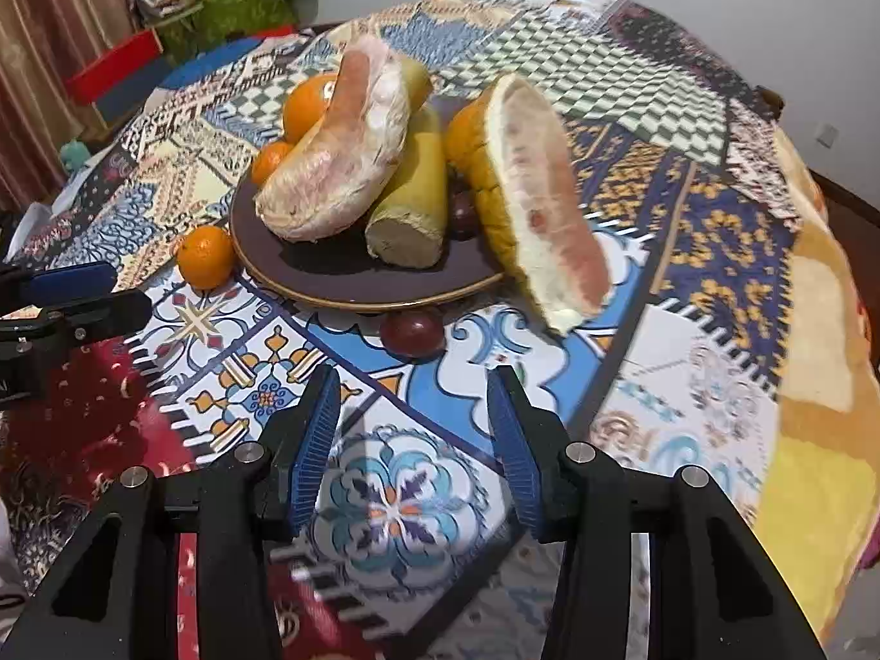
How wide is the dark red fruit at (413, 331), so I know how far to open the claw? A rough figure will do.
26 mm.
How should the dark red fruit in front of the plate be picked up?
Gently, with a light grip.
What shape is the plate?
The plate is round.
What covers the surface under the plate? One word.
Cloth
Q: distance between the pomelo rind slice at (539, 201) and the brown plate at (319, 284)? A rough figure will do.
99 mm.
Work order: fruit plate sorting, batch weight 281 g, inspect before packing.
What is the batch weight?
281 g
